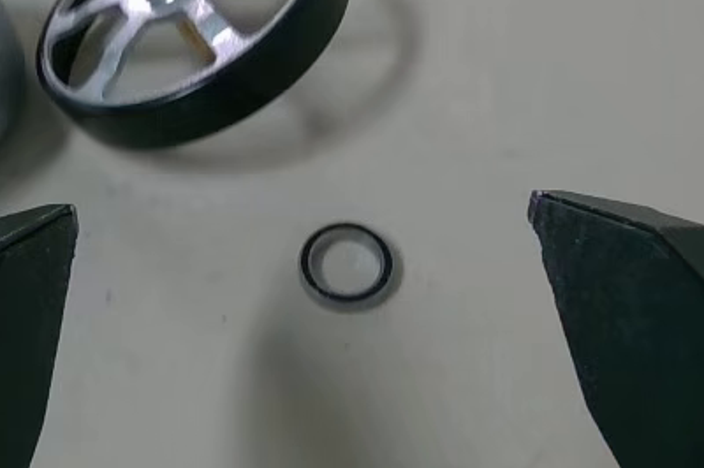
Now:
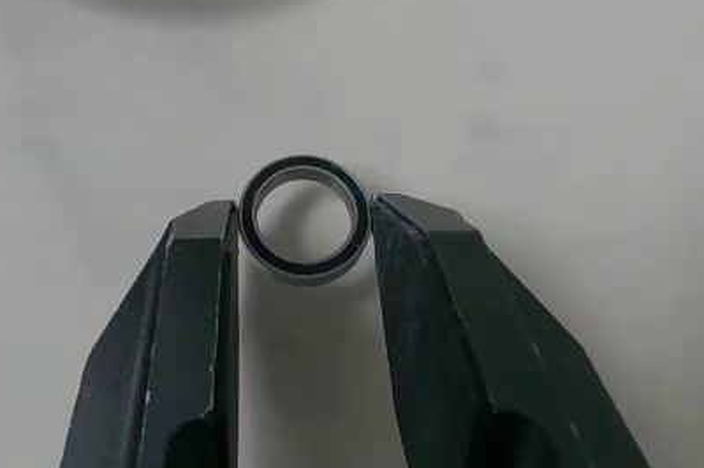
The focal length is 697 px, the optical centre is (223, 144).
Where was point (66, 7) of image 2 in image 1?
hidden
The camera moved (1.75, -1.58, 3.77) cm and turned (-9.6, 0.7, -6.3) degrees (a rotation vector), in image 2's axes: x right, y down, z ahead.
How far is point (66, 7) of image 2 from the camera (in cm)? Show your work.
In image 1: hidden, so can't triangulate
Estimated depth ~ 14.6 cm
